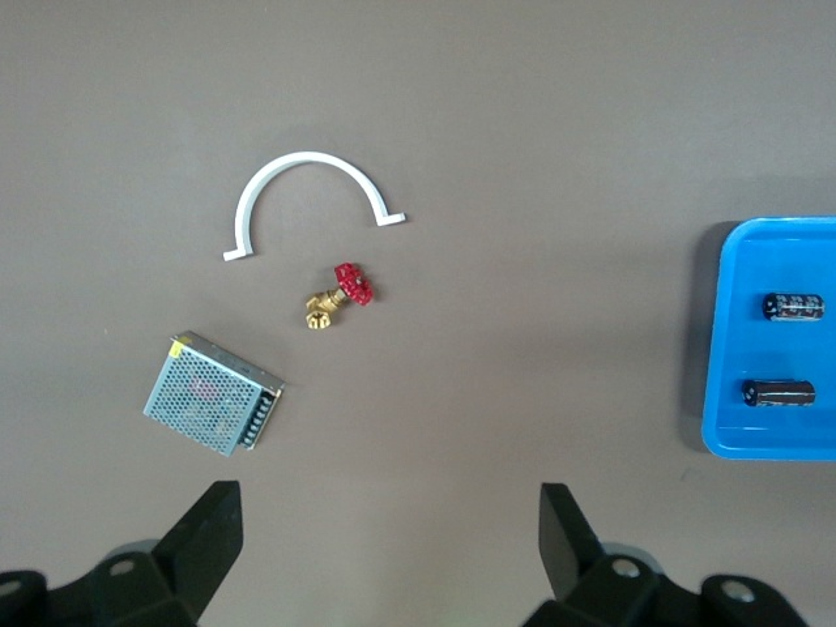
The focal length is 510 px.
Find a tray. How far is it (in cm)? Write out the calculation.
Position in the image: (745, 433)
Edge pixels: (768, 218), (768, 460)
Apparent size = 460 - 218 = 242 px
True size: about 26.5 cm
Depth = focal length * true size / apparent size = 510 * 26.5 / 242 = 55.8 cm
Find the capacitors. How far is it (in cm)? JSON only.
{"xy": [793, 307], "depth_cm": 52.2}
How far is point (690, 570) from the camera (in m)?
0.622
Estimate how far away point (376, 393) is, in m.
0.593
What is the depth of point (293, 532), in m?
0.636
